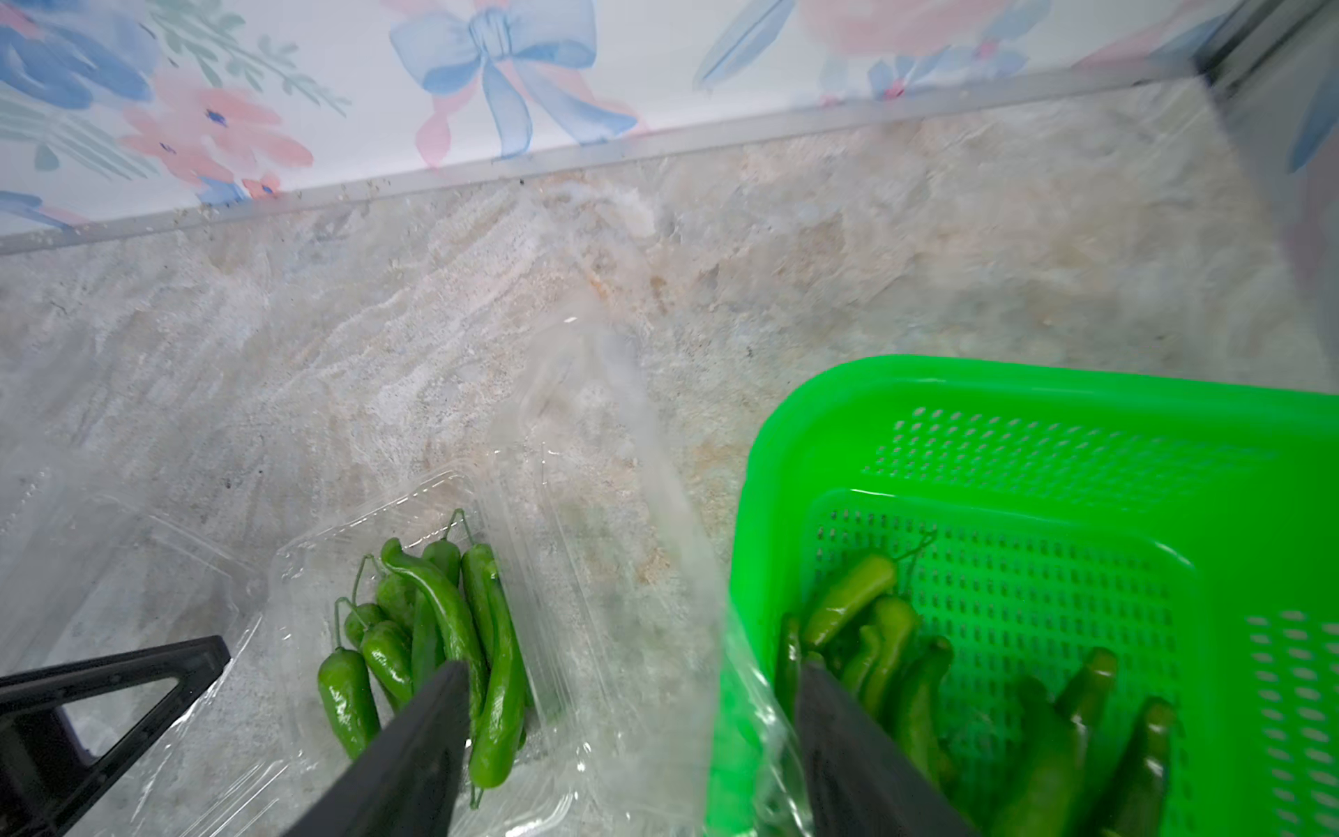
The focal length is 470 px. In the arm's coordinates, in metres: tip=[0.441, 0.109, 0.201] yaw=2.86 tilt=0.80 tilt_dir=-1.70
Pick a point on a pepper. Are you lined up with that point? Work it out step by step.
Pepper: at (1127, 812)
Spot straight below the gripper: (694, 622)
Gap right in the image: about 0.187 m
Gap up in the image: about -0.064 m
Image right, in the arm's axes = (cos(yaw), sin(yaw)) = (cos(2.86), sin(2.86)) = (-0.961, 0.278)
Image up, in the arm's axes = (-sin(yaw), cos(yaw)) = (-0.278, -0.961)
Move = gap right * image right + gap up * image up = 0.187 * (-0.961, 0.278) + (-0.064) * (-0.278, -0.961) = (-0.162, 0.113) m
New position = tip + move = (0.441, 0.109) + (-0.162, 0.113) = (0.279, 0.222) m
Distance to move = sqrt((-0.162)^2 + 0.113^2) = 0.198 m
Lined up (within 0.02 m)? 0.198 >= 0.02, so no
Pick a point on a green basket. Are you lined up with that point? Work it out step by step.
Green basket: at (1127, 503)
Spot straight below the gripper: (694, 622)
Gap right in the image: about 0.218 m
Gap up in the image: about 0.058 m
Image right, in the arm's axes = (cos(yaw), sin(yaw)) = (cos(2.86), sin(2.86)) = (-0.961, 0.278)
Image up, in the arm's axes = (-sin(yaw), cos(yaw)) = (-0.278, -0.961)
Move = gap right * image right + gap up * image up = 0.218 * (-0.961, 0.278) + 0.058 * (-0.278, -0.961) = (-0.226, 0.005) m
New position = tip + move = (0.441, 0.109) + (-0.226, 0.005) = (0.215, 0.114) m
Distance to move = sqrt((-0.226)^2 + 0.005^2) = 0.226 m
Lined up (within 0.02 m)? 0.226 >= 0.02, so no
